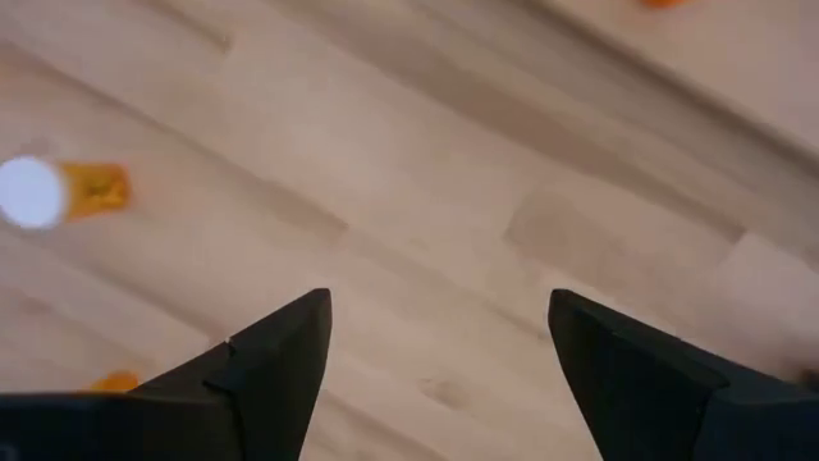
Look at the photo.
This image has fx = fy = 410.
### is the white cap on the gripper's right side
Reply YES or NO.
NO

